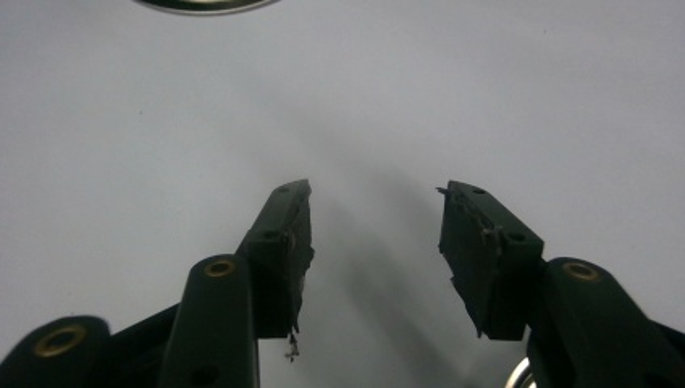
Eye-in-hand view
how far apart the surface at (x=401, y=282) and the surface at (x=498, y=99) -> 10.7 centimetres
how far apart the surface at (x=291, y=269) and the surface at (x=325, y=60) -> 14.1 centimetres
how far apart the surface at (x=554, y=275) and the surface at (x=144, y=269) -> 14.1 centimetres
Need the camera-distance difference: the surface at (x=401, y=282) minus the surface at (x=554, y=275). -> 7.4 centimetres
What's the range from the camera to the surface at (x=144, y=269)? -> 14.0 centimetres
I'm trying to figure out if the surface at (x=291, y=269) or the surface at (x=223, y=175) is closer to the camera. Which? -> the surface at (x=291, y=269)
